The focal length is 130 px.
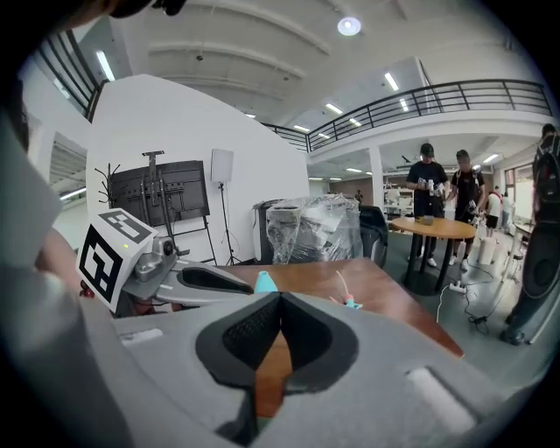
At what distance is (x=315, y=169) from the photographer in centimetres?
494.7

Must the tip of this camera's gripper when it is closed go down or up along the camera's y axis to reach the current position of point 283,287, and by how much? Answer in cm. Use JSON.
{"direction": "down", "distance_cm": 19.0}

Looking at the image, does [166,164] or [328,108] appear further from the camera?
[328,108]

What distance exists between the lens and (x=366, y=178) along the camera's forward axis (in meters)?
4.729

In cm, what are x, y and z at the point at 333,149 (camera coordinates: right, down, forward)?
(166.3, -240.9, 372.7)

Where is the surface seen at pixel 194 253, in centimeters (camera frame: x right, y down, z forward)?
(-109.6, 36.0, 148.3)

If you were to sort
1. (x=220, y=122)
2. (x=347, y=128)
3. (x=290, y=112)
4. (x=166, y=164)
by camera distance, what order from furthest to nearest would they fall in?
(x=290, y=112) → (x=347, y=128) → (x=220, y=122) → (x=166, y=164)

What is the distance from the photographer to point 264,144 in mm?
2026

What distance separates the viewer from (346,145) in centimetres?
333.0

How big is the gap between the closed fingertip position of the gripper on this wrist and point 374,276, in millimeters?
550

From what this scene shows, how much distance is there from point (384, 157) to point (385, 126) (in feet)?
4.023

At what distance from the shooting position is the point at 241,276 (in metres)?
0.583

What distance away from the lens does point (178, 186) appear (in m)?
1.192

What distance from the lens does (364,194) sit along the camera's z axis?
15.864ft

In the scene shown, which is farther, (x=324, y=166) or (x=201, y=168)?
(x=324, y=166)

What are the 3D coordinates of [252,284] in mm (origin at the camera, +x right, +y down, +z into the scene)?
(-121, 250, 517)

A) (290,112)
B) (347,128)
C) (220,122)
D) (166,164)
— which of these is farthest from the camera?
(290,112)

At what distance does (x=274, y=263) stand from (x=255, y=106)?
514.1 cm

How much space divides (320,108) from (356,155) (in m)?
2.057

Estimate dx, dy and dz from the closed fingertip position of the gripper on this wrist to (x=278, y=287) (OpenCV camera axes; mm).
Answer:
(-4, 191, 381)

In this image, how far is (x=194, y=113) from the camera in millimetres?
1268

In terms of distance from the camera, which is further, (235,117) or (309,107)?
(309,107)

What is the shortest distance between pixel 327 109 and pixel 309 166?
86.38 inches

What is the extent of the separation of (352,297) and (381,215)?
1.296m

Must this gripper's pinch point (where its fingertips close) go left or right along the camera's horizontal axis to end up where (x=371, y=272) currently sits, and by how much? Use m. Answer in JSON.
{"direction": "right", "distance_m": 0.393}

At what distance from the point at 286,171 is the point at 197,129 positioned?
1585 millimetres

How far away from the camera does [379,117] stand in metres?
2.475
